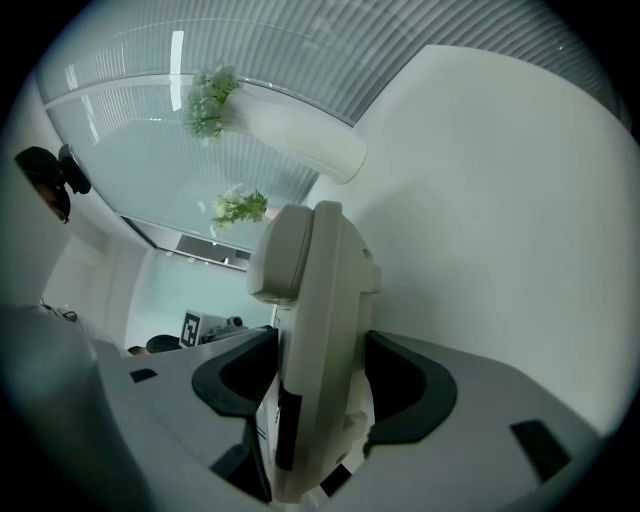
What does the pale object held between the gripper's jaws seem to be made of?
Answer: It seems to be made of smooth, hard plastic.
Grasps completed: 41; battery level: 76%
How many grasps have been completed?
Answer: 41 grasps have been completed.
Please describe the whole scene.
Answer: A gripper with black-tipped jaws is holding a pale plastic device in a bright, mostly white room. Flowers or greenery stand near a glass panel, with ridged, blind-like slats visible behind. The view is tilted and curved by a wide-angle lens, and parts of people seem to show at the left.
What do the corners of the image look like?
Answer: The corners are dark, with the picture fading to black around a rounded, fisheye-style view.
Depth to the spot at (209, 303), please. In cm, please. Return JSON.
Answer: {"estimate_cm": 161.4}
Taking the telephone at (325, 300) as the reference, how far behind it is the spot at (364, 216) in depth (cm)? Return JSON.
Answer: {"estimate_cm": 13.4}
